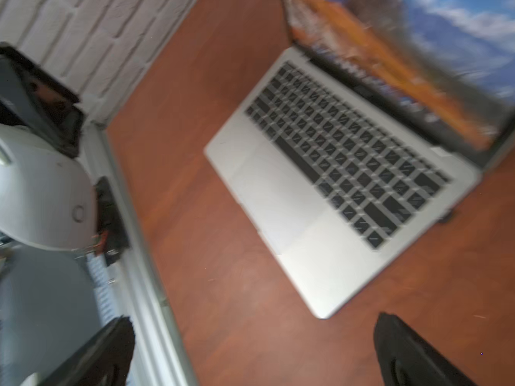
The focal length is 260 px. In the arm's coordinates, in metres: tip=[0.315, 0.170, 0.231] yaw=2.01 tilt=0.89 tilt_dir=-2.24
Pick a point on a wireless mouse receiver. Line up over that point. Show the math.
Wireless mouse receiver: pixel (447, 215)
Where the gripper would land: (355, 293)
Gap right in the image ~ 0.095 m
Gap up in the image ~ 0.071 m
Image right, in the arm's axes = (cos(yaw), sin(yaw)) = (cos(2.01), sin(2.01)) = (-0.425, 0.905)
Image up, in the arm's axes = (-sin(yaw), cos(yaw)) = (-0.905, -0.425)
Move = gap right * image right + gap up * image up = 0.095 * (-0.425, 0.905) + 0.071 * (-0.905, -0.425) = (-0.105, 0.056) m
Target = tip + move = (0.315, 0.170) + (-0.105, 0.056) = (0.210, 0.226) m
Length of the move = sqrt((-0.105)**2 + 0.056**2) = 0.119 m
Already lined up (within 0.02 m)? 0.119 >= 0.02, so no
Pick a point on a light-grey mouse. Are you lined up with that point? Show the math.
Light-grey mouse: pixel (27, 190)
Where the gripper would land: (355, 293)
Gap right in the image ~ -0.159 m
Gap up in the image ~ 0.066 m
Image right, in the arm's axes = (cos(yaw), sin(yaw)) = (cos(2.01), sin(2.01)) = (-0.425, 0.905)
Image up, in the arm's axes = (-sin(yaw), cos(yaw)) = (-0.905, -0.425)
Move = gap right * image right + gap up * image up = -0.159 * (-0.425, 0.905) + 0.066 * (-0.905, -0.425) = (0.008, -0.172) m
Target = tip + move = (0.315, 0.170) + (0.008, -0.172) = (0.323, -0.002) m
Length of the move = sqrt(0.008**2 + (-0.172)**2) = 0.172 m
Lined up (within 0.02 m)? 0.172 >= 0.02, so no
